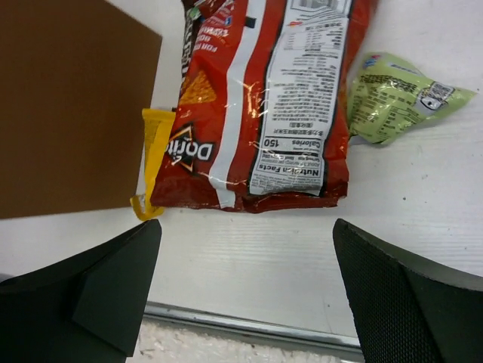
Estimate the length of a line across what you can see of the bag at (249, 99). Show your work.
Physical size ≈ 13.8 cm
Edge pixels: (181, 89), (345, 115)
Apparent size = √((345 - 181)² + (115 - 89)²) = 166 px
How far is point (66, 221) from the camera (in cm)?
42.4
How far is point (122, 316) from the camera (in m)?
0.106
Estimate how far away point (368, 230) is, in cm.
26.4
